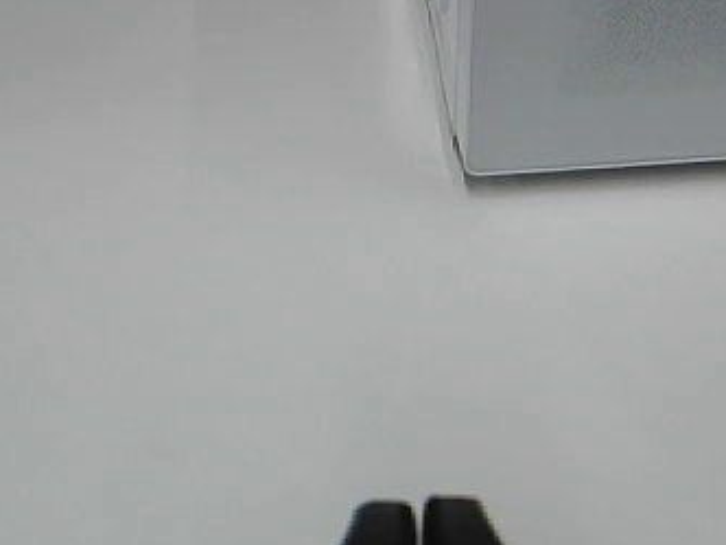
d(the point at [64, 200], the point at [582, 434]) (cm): 28
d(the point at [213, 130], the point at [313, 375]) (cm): 18
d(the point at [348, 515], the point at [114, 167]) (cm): 24
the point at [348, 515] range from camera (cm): 41
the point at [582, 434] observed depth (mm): 436
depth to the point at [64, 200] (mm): 550
